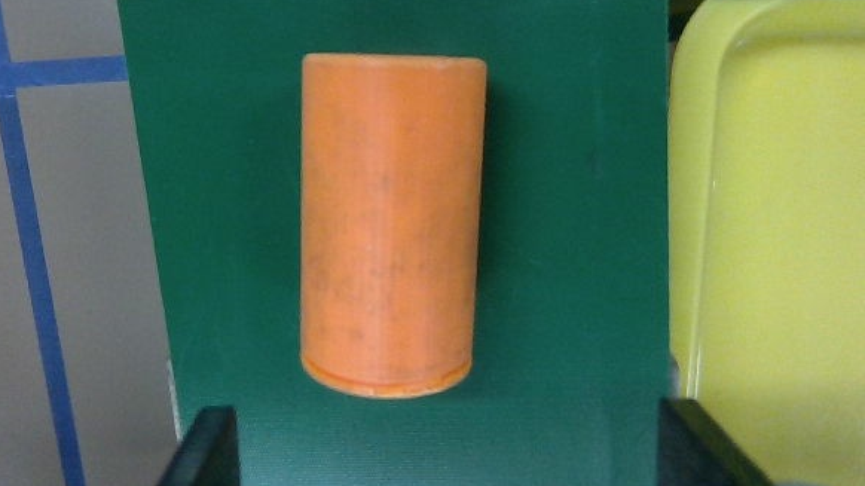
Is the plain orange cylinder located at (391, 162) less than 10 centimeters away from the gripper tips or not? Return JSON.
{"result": true}
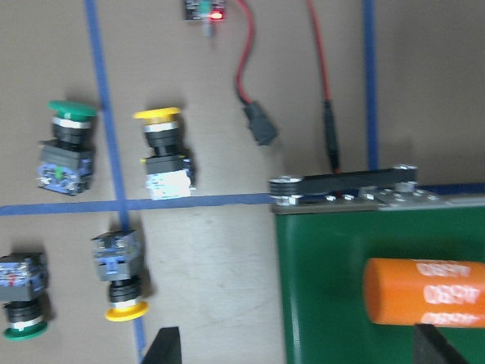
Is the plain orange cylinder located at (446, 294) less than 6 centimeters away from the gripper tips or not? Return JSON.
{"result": false}
